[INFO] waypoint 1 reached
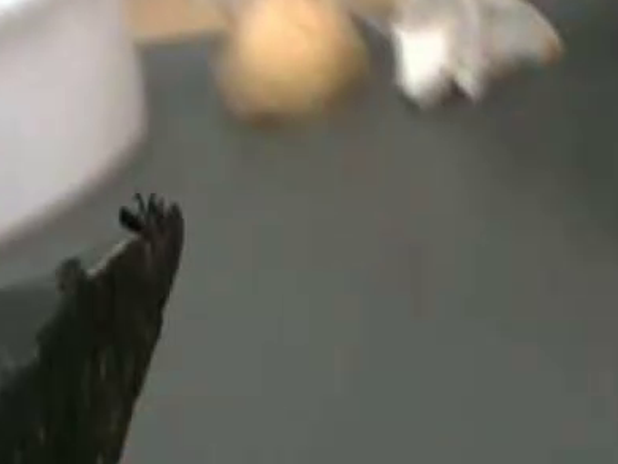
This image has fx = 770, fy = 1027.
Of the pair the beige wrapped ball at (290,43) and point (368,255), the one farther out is the beige wrapped ball at (290,43).
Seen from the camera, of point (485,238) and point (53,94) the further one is point (53,94).
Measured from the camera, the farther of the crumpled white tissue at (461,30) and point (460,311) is the crumpled white tissue at (461,30).
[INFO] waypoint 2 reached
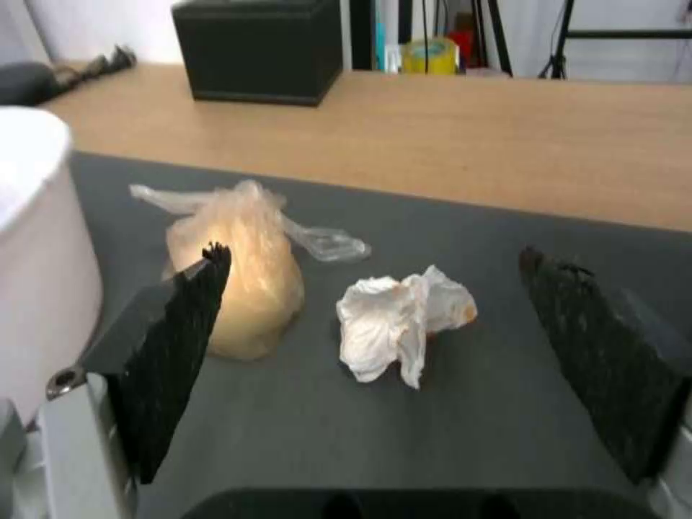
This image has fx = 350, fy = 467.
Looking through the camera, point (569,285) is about 9.8 cm away.
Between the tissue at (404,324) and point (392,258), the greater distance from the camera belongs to point (392,258).
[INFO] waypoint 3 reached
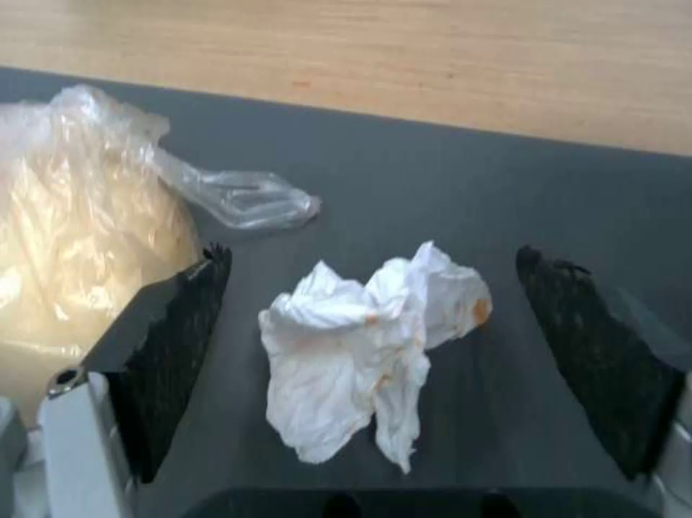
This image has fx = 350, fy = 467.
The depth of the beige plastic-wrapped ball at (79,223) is 10.7 cm.
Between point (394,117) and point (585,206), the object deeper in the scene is point (394,117).
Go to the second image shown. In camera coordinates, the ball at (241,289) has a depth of 20.6 cm.
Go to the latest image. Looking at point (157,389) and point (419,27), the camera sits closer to point (157,389).
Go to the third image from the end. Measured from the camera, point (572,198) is 31.0 cm away.
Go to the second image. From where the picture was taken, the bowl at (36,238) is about 19.5 cm away.
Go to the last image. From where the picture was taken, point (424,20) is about 28.4 cm away.
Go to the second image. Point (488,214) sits 29.0 cm from the camera.
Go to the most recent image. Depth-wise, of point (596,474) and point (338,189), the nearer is point (596,474).
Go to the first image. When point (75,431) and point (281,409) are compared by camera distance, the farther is point (281,409).
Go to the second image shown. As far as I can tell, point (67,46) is 71.3 cm from the camera.
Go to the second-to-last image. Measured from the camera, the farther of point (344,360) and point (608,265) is point (608,265).
